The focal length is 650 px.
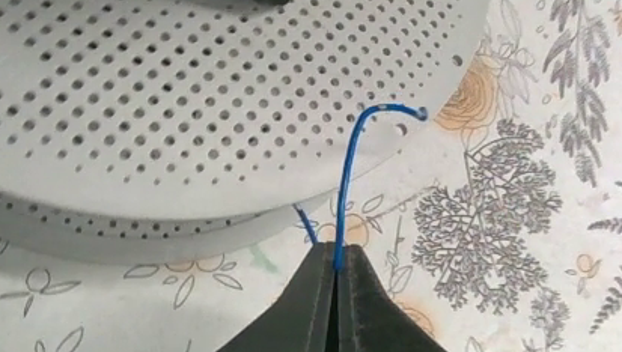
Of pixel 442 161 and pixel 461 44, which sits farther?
pixel 442 161

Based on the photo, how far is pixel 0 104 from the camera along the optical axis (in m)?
0.141

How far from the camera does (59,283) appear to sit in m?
0.196

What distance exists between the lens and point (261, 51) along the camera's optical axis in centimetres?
16.4

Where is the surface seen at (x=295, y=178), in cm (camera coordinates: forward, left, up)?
(15.7, 0.3, -0.1)

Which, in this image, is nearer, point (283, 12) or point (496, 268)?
point (283, 12)

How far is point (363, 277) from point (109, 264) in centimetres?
10.9

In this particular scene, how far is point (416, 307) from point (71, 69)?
0.142m

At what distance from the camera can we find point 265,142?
157 mm

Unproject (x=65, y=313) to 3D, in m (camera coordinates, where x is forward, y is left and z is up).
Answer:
(0.195, 0.072, -0.041)

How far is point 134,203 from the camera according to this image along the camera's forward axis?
14.4cm

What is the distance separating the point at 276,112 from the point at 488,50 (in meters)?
0.147

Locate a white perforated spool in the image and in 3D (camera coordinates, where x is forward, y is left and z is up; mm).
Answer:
(53, 47), at (148, 57, 29)

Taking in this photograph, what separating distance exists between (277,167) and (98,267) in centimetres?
7.8

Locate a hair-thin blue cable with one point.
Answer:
(344, 187)

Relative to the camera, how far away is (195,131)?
152 millimetres

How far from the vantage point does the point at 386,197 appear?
23.9 cm

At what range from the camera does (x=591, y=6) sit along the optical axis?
0.992 feet

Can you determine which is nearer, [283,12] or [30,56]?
[30,56]
